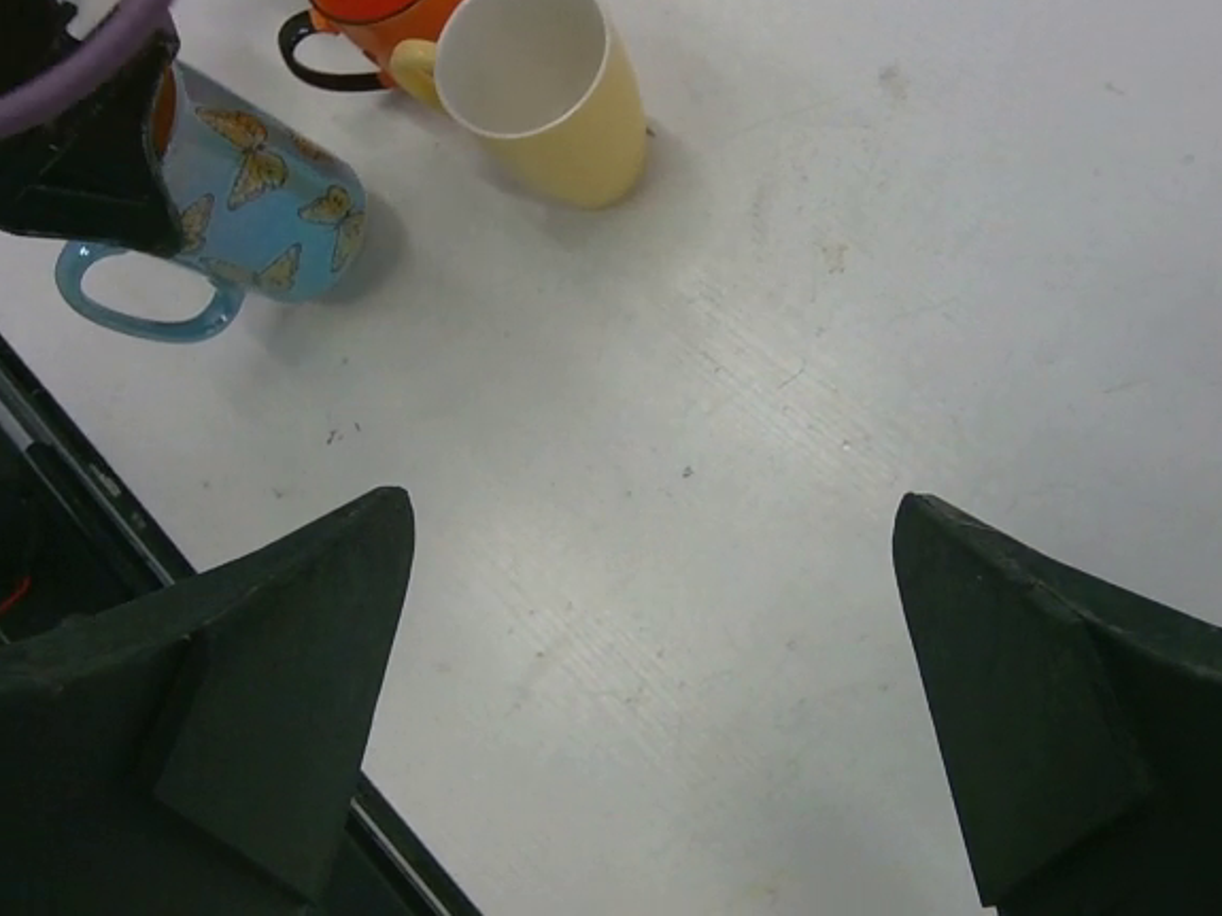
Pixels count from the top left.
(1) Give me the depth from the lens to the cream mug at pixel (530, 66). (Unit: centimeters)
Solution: Around 40.4cm.
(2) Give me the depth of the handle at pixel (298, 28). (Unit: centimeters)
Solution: Around 41.9cm.
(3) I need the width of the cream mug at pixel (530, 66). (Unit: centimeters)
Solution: Around 7.7cm.
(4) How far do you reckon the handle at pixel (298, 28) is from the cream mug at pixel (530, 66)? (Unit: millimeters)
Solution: Around 124mm.
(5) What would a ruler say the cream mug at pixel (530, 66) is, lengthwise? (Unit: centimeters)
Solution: Around 10.9cm.
